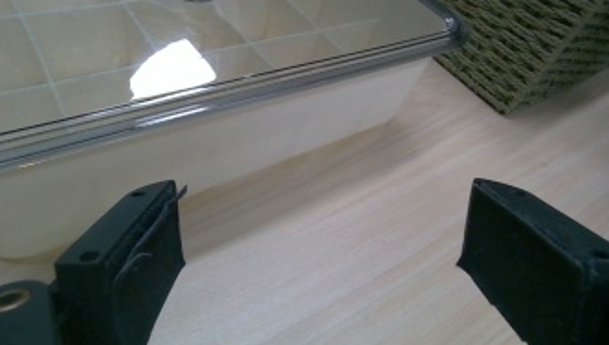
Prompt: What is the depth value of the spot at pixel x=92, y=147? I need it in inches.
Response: It's 5.5in away.

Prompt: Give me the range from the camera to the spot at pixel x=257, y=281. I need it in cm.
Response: I'd estimate 20.3cm.

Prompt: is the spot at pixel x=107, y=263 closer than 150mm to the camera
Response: yes

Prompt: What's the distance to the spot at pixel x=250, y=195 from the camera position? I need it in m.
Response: It's 0.236m away.

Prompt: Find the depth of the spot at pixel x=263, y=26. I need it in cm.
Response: Approximately 27.4cm.

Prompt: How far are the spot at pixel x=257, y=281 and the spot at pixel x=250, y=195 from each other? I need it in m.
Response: That's roughly 0.054m.

